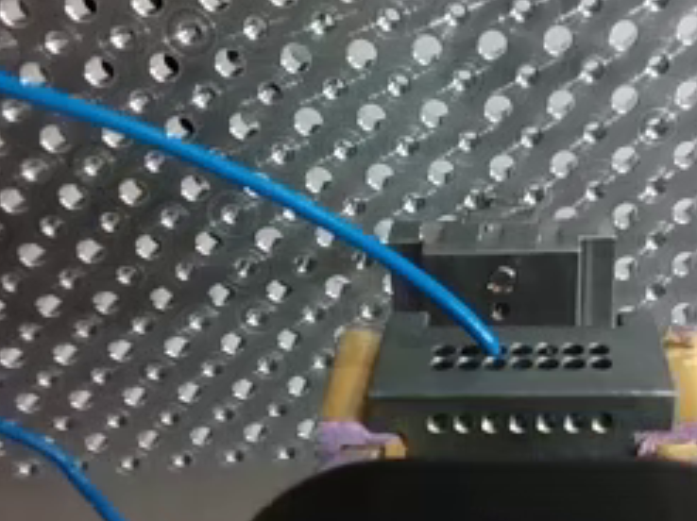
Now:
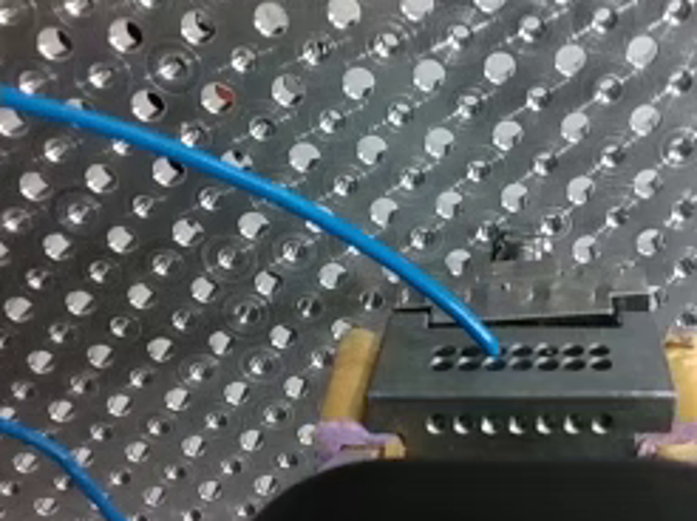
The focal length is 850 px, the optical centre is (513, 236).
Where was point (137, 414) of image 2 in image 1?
[137, 360]
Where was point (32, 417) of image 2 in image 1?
[38, 359]
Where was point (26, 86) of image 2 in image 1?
[51, 46]
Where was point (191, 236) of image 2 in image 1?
[198, 192]
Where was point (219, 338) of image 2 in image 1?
[219, 290]
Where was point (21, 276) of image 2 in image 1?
[35, 223]
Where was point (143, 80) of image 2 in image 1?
[160, 43]
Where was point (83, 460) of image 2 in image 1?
[83, 402]
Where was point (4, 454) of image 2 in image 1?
[8, 393]
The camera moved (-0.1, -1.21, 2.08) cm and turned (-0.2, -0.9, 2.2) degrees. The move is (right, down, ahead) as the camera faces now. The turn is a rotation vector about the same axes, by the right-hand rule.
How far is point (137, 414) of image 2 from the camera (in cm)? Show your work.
In image 1: (137, 360)
Lens distortion: small
Corrected for the turn = (137, 360) rotated by (0.2, 0.9, -2.2) degrees = (158, 370)
Disparity in y = 370 - 414 = -44 px
Pixels from centre = 370 - 236 = 134 px
Depth = (focal length · move down - pixels from centre · move ahead) / disparity = (850 · (-1.21) - 134 · 2.08) / (-44) = (-1028.5 - 278.72) / (-44) = -1307.22 / (-44) = 29.7 cm
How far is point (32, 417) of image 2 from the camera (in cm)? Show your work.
In image 1: (38, 359)
Lens distortion: small
Corrected for the turn = (38, 359) rotated by (0.2, 0.9, -2.2) degrees = (61, 373)
Disparity in y = 373 - 417 = -44 px
Pixels from centre = 373 - 236 = 137 px
Depth = (focal length · move down - pixels from centre · move ahead) / disparity = (850 · (-1.21) - 137 · 2.08) / (-44) = (-1028.5 - 284.96) / (-44) = -1313.46 / (-44) = 29.9 cm
